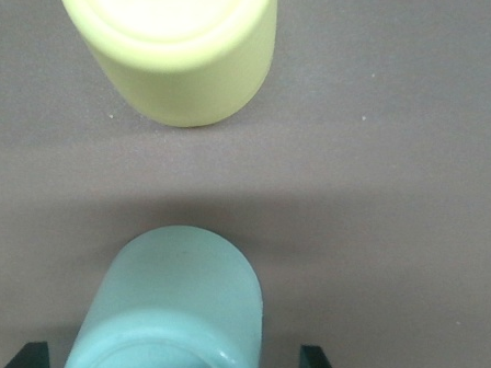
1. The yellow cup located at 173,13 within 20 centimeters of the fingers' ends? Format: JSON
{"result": true}
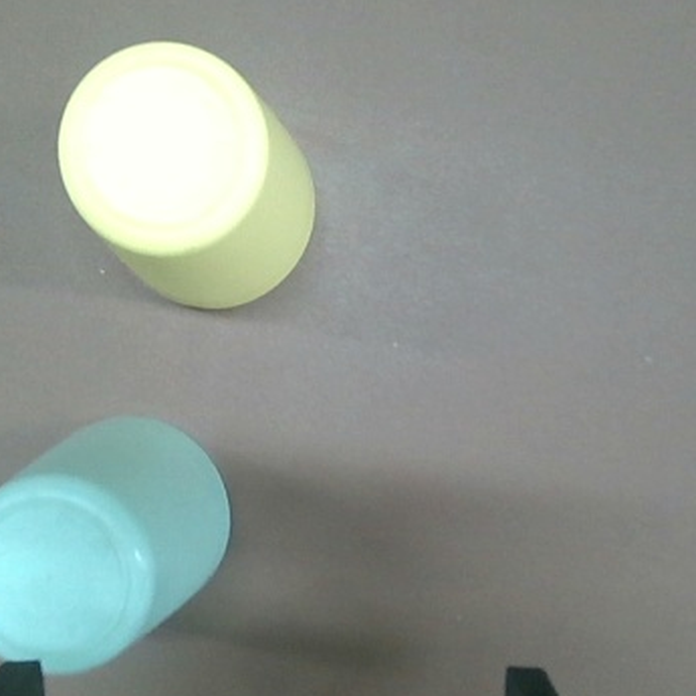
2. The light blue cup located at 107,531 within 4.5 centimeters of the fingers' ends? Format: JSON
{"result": false}
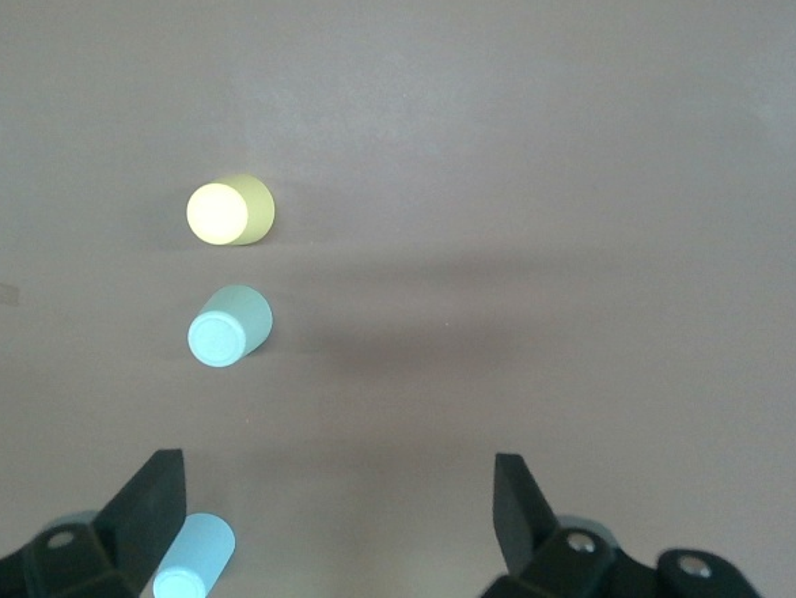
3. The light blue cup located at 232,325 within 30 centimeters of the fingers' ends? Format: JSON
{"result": false}
